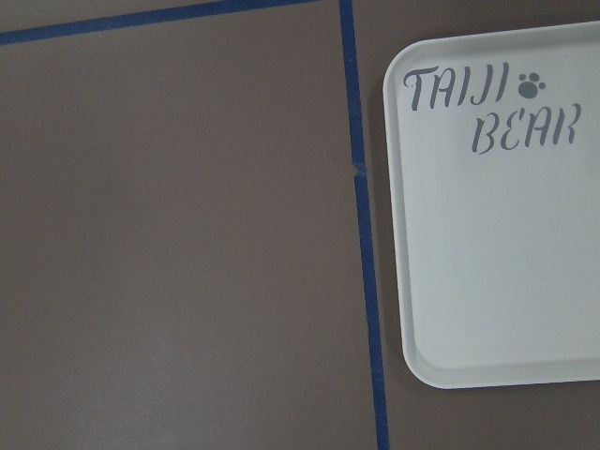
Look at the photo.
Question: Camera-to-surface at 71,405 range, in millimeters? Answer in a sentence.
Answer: I'd estimate 381 mm.

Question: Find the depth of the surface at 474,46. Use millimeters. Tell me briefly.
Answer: Somewhere near 322 mm.

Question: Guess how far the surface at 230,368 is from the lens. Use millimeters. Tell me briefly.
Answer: About 366 mm.

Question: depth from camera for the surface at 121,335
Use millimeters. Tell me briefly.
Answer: Somewhere near 371 mm.

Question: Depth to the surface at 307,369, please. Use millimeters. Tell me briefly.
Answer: Approximately 360 mm.

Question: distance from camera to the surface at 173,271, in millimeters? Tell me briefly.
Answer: Estimated at 362 mm.

